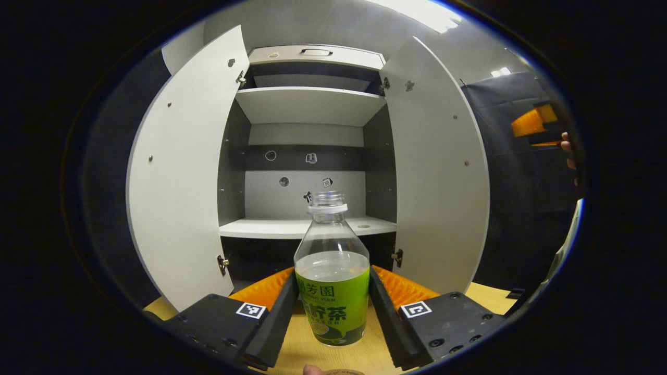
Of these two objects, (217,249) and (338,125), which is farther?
(338,125)

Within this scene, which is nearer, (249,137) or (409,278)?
(409,278)

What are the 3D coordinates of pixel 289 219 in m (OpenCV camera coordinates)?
(-0.163, 0.125, 0.614)

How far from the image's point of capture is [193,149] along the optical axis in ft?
0.720

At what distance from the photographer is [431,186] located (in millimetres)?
296

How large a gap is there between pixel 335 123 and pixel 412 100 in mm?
403

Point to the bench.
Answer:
(312,349)

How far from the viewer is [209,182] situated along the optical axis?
29.1 centimetres

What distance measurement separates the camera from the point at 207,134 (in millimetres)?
259

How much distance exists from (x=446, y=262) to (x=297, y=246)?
0.516m

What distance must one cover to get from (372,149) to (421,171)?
12.18 inches

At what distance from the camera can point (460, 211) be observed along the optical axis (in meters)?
0.219

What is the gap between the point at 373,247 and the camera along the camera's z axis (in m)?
0.539

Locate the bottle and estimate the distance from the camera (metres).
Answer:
(331, 278), 0.099 metres

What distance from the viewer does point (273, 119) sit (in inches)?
23.32

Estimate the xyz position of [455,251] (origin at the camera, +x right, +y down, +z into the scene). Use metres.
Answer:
(0.217, 0.124, 0.216)

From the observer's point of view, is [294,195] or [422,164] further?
[294,195]

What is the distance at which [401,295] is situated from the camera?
0.273ft

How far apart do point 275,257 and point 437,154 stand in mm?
649

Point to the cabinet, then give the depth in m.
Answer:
(307, 104), 0.502 m
